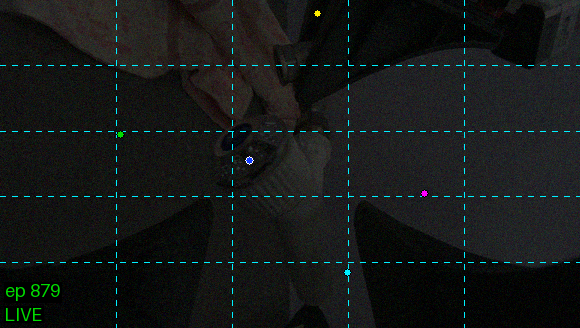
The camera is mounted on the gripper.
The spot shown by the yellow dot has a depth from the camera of 0.187 m.
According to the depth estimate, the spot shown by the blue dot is 0.113 m from the camera.
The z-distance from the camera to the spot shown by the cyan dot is 0.669 m.
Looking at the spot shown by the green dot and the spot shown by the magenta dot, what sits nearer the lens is the spot shown by the green dot.
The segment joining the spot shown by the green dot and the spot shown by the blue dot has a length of 0.316 m.
